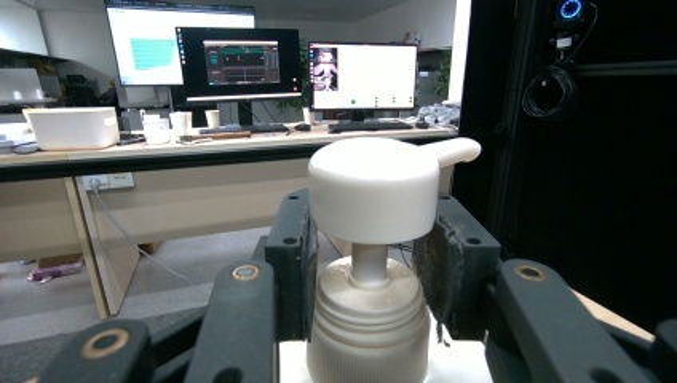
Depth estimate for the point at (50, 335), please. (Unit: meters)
1.435 meters.

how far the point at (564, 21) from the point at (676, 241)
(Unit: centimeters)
72.0 centimeters.

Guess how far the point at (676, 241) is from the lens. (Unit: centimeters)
95.1 centimeters.

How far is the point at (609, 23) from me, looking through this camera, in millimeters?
1017 millimeters.

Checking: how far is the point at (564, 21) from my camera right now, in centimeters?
107.3 centimeters.

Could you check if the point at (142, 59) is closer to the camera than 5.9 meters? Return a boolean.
True

